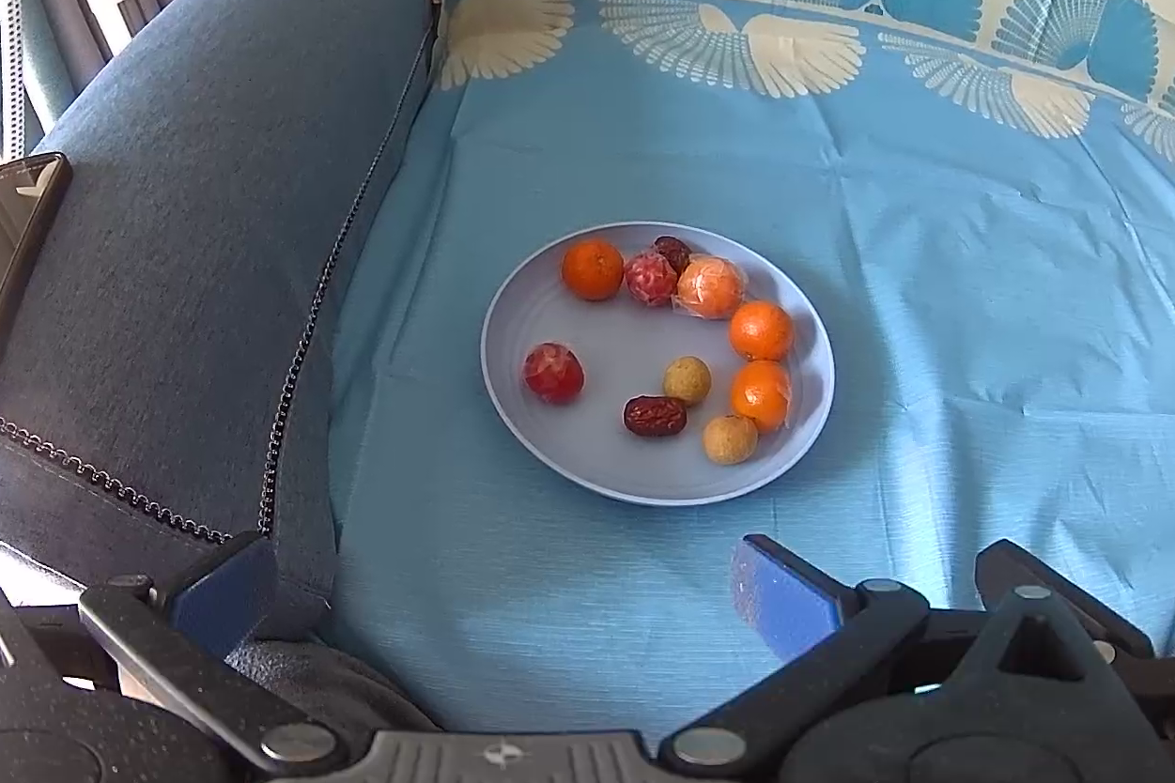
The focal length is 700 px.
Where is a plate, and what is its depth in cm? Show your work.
Pixel: (518, 327)
Opposite edges: (481, 345), (834, 383)
Span in the image = sqrt((834 - 481)**2 + (383 - 345)**2) = 355 px
Actual span ~ 19.8 cm
Depth = focal length * actual span / span in the image = 700 * 19.8 / 355 = 39.0 cm
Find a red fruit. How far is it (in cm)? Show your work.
Pixel: (554, 373)
Opposite edges: (527, 354), (579, 393)
Span in the image = sqrt((579 - 527)**2 + (393 - 354)**2) = 65 px
Actual span ~ 3.5 cm
Depth = focal length * actual span / span in the image = 700 * 3.5 / 65 = 37.7 cm
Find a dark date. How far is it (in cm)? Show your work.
Pixel: (656, 416)
Opposite edges: (623, 417), (687, 417)
Span in the image = 687 - 623 = 64 px
Actual span ~ 3.4 cm
Depth = focal length * actual span / span in the image = 700 * 3.4 / 64 = 37.2 cm
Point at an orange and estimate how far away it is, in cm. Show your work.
Pixel: (592, 268)
Opposite edges: (592, 236), (592, 300)
Span in the image = 300 - 236 = 64 px
Actual span ~ 4.0 cm
Depth = focal length * actual span / span in the image = 700 * 4.0 / 64 = 43.8 cm
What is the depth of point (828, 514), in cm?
33.5
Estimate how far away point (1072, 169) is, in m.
0.483
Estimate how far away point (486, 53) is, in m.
0.622
